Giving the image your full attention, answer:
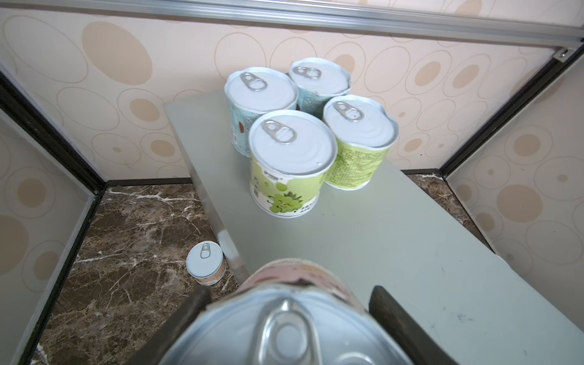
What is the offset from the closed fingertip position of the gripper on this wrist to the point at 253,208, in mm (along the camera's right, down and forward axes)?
(-34, -27, 106)

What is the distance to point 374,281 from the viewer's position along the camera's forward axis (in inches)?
6.90

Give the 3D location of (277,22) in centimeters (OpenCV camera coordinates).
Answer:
(-2.0, -26.0, 35.4)

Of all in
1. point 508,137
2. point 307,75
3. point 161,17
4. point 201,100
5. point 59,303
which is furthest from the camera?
point 508,137

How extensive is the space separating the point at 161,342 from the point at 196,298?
21 mm

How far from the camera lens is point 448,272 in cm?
18.8

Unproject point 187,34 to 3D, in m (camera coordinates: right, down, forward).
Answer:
(-0.186, -0.255, 0.374)

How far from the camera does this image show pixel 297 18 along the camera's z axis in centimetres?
35.1

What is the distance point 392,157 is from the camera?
2.417 ft

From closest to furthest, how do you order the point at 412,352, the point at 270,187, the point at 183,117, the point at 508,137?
the point at 412,352 → the point at 270,187 → the point at 183,117 → the point at 508,137

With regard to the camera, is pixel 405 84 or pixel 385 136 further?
pixel 405 84

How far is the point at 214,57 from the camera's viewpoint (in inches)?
16.21

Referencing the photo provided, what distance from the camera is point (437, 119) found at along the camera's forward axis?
62.3cm

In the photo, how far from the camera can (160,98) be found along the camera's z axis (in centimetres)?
45.7

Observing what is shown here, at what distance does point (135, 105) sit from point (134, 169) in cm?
21.9

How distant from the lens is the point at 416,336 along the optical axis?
0.065 m

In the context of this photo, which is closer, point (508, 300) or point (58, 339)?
point (508, 300)

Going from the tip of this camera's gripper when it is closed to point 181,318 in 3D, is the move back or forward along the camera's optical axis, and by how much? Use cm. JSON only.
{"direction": "back", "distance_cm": 2.1}

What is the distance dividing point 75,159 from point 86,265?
0.255m

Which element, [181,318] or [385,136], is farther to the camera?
[385,136]

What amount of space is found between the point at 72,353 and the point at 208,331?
1.826 ft

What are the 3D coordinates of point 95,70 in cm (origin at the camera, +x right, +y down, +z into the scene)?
(-37.7, -20.5, 39.6)

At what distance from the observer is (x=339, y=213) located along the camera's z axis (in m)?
0.210

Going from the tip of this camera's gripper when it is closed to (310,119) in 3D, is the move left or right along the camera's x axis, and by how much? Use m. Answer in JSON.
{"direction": "right", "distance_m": 0.021}

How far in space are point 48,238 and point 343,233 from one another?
2.233ft

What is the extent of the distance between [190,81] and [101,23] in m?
0.149

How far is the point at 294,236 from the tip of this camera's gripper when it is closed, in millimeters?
96
